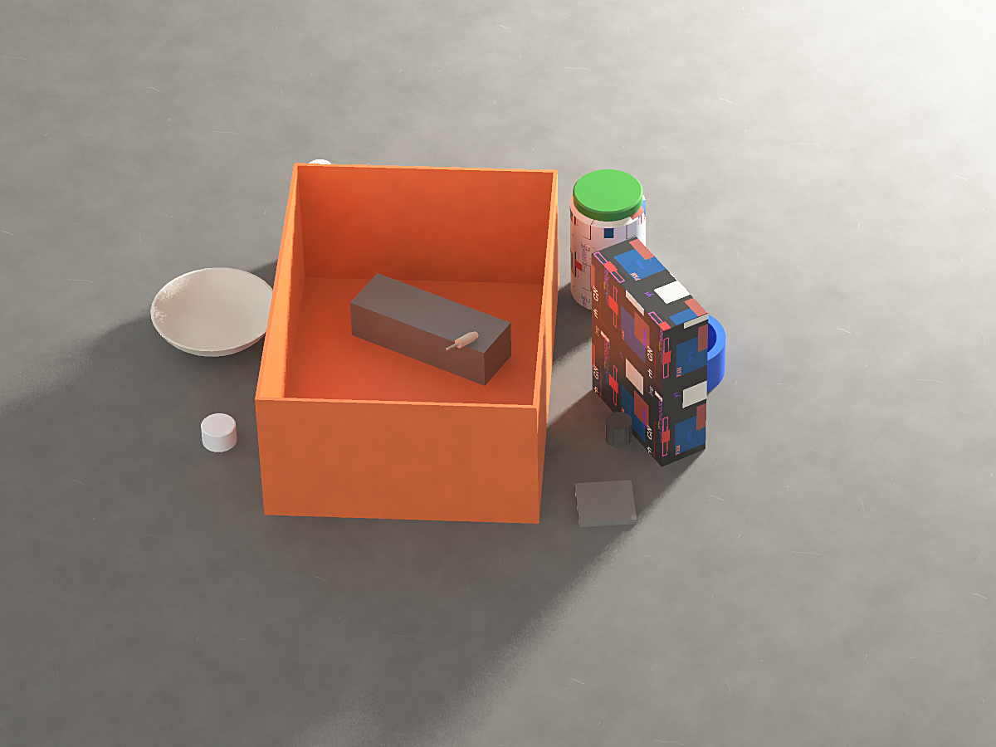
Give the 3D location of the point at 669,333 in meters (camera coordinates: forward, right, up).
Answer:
(4.247, 0.183, 0.043)

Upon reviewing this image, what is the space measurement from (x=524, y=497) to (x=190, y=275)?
542 mm

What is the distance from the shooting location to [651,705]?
13.474 feet

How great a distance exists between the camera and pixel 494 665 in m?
4.155

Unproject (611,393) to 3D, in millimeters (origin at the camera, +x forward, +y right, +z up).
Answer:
(4426, 126, -22)

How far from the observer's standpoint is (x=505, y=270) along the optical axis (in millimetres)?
4594

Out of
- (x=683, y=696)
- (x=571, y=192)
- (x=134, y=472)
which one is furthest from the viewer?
(x=571, y=192)

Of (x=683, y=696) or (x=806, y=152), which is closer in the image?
(x=683, y=696)

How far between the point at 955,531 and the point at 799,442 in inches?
8.49

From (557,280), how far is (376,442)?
1.373ft

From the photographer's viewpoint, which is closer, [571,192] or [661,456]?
[661,456]

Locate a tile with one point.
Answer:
[605, 503]

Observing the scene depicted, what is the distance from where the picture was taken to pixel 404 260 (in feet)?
15.071

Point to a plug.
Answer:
(463, 340)

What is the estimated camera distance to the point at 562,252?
4.650 m

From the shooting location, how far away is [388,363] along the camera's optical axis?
4.507 meters

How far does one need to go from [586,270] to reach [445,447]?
0.378 m

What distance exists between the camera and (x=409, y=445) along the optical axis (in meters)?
4.246

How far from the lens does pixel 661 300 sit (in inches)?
168.39
